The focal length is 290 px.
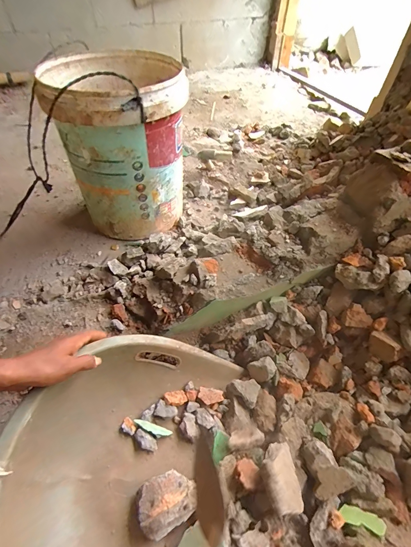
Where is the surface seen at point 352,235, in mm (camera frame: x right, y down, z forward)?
(304, -78, 603)

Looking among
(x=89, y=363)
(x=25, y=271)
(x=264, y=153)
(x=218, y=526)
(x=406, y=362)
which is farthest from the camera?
(x=264, y=153)

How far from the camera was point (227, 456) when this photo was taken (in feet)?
1.562

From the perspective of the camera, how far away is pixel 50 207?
88.8 centimetres

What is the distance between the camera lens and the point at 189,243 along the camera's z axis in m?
0.753

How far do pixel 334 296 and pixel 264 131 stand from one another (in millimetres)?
880

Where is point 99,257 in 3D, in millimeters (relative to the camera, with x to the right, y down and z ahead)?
(-277, -41, 764)

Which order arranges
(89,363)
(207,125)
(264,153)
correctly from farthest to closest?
(207,125)
(264,153)
(89,363)

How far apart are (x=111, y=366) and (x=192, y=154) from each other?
2.715 ft

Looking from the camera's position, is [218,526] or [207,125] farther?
[207,125]

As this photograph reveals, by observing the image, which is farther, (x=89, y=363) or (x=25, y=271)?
(x=25, y=271)

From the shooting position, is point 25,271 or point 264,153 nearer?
point 25,271

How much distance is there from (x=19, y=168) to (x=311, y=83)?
140.3 centimetres

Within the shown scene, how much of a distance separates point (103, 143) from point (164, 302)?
34.9cm

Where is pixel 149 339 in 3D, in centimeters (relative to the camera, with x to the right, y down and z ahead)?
(-10.6, 12.4, 55.0)

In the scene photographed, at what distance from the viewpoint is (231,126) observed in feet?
4.153

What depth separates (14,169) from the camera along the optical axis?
1.007 metres

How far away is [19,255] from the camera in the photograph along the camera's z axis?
77.8 cm

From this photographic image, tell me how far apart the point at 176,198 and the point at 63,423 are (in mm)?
575

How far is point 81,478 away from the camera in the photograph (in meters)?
0.493

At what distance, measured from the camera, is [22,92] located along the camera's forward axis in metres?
1.284

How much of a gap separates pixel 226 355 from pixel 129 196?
42.6 cm

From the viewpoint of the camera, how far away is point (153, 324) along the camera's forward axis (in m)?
0.617
